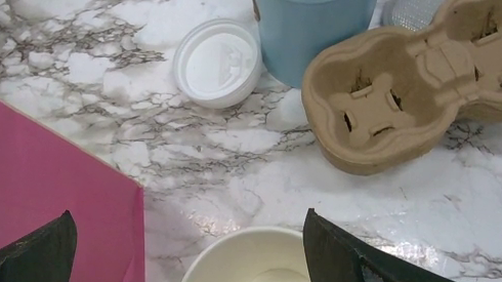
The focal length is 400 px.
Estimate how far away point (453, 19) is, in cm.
31.9
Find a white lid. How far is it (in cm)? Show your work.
Location: (216, 69)
Endpoints: (187, 95), (249, 33)
Span in pixels = sqrt((249 - 187)^2 + (95 - 33)^2) = 88 px
Real span ≈ 8.9 cm
Depth = focal length * real span / span in pixels = 400 * 8.9 / 88 = 40.5 cm
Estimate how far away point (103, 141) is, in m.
0.453
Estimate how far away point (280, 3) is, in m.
0.304
